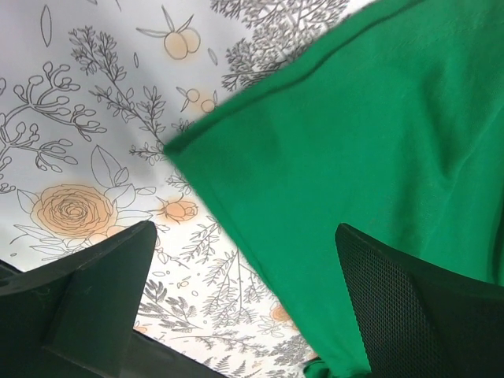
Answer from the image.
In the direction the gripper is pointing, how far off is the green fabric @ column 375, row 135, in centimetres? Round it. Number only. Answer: 6
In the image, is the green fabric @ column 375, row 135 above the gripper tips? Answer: yes
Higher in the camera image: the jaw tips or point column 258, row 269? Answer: the jaw tips
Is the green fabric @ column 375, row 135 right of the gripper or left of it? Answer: right
